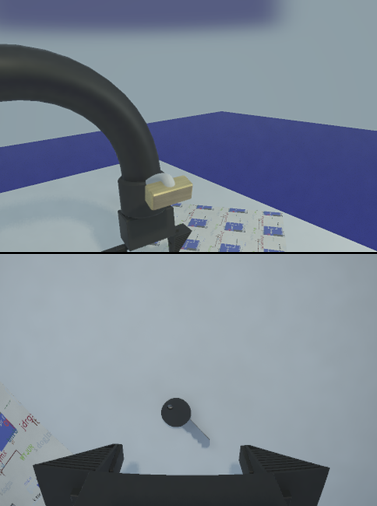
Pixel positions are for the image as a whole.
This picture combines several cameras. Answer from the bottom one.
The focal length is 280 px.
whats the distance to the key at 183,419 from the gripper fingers 3.9 cm
